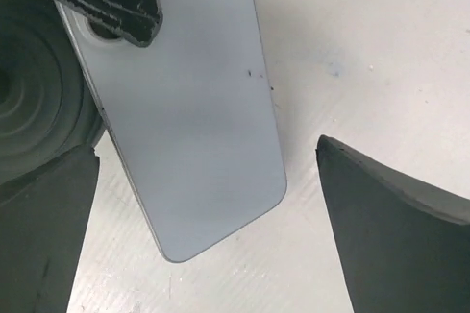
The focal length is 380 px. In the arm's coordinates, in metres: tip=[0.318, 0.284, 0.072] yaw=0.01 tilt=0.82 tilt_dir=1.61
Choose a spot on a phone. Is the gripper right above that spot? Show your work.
Phone: pixel (191, 89)
Going straight down, the gripper lands at: (208, 144)
Offset right in the picture: about -0.007 m
Offset up in the picture: about 0.023 m
Picture right, in the arm's axes = (cos(yaw), sin(yaw)) = (cos(0.01), sin(0.01)) = (1.000, 0.010)
Picture up, in the arm's axes = (-sin(yaw), cos(yaw)) = (-0.010, 1.000)
Move = offset right * picture right + offset up * picture up = -0.007 * (1.000, 0.010) + 0.023 * (-0.010, 1.000) = (-0.007, 0.023) m
New position = tip + move = (0.318, 0.284) + (-0.007, 0.023) = (0.311, 0.307) m
Distance to move = sqrt((-0.007)^2 + 0.023^2) = 0.024 m
Lined up (within 0.02 m)? 0.024 >= 0.02, so no
